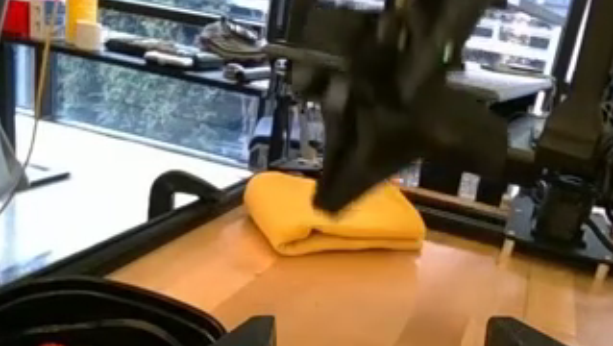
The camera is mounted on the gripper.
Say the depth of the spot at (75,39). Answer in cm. approx. 247.7 centimeters
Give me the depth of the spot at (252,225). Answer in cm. approx. 67.8 centimeters
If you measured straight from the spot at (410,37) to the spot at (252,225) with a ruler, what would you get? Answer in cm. approx. 32.9 centimeters
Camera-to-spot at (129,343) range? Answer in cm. approx. 37.7 centimeters
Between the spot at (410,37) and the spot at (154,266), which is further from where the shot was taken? the spot at (154,266)
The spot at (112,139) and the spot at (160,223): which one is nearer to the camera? the spot at (160,223)
